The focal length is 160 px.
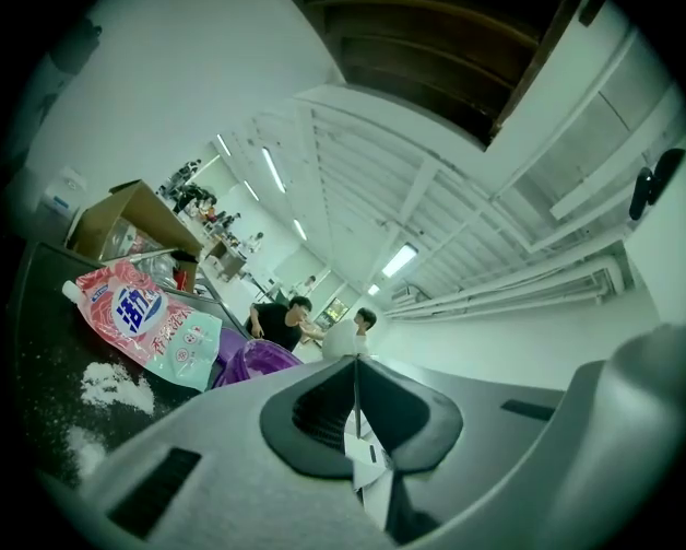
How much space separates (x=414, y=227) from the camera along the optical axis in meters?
2.101

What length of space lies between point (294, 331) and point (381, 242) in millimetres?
2216

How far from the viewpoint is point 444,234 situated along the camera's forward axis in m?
1.781

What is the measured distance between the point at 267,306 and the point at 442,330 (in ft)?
9.146

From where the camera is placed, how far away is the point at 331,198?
10.120ft

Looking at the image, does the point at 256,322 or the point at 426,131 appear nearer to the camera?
the point at 426,131

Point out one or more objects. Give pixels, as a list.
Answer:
- white handle [364, 458]

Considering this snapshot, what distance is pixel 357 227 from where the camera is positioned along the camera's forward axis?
10.787 feet

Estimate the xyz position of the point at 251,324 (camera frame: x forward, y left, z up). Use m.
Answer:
(1.530, 0.925, -0.498)

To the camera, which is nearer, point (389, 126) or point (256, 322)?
point (389, 126)

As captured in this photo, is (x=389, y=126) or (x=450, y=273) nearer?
(x=389, y=126)

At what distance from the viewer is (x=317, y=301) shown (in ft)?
17.195

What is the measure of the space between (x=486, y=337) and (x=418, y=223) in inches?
65.52

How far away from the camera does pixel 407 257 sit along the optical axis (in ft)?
6.777

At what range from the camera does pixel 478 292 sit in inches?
58.51

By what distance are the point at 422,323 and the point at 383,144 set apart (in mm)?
3569

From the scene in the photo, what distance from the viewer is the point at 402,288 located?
3707 mm

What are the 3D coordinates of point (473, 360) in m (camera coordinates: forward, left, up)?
(1.462, -1.487, -0.988)
